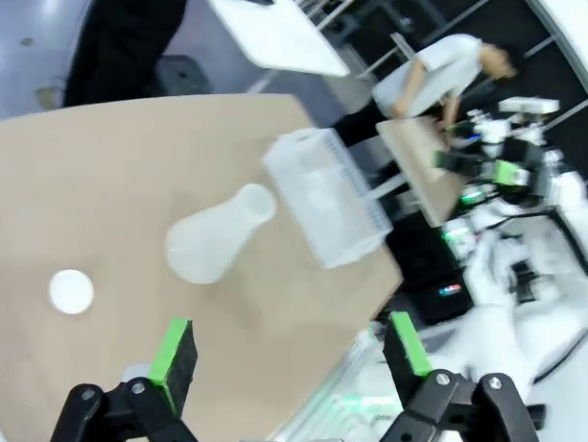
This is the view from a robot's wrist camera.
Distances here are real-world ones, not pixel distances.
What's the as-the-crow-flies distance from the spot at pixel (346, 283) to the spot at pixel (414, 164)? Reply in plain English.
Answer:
The real-world distance between the spot at pixel (346, 283) and the spot at pixel (414, 164) is approximately 120.3 centimeters.
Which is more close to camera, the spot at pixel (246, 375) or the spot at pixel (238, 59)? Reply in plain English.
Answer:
Of the spot at pixel (246, 375) and the spot at pixel (238, 59), the camera is closer to the spot at pixel (246, 375).
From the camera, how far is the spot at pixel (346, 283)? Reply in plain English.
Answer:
The distance between the camera and the spot at pixel (346, 283) comes out to 72.7 centimeters.
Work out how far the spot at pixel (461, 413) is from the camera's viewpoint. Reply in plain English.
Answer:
The depth of the spot at pixel (461, 413) is 9.8 centimeters.
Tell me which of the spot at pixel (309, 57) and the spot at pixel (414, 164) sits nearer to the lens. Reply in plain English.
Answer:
The nearer to the camera, of the spot at pixel (309, 57) and the spot at pixel (414, 164), is the spot at pixel (309, 57).
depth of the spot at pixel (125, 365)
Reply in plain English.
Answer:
From where the picture was taken, the spot at pixel (125, 365) is about 35.9 centimeters away.
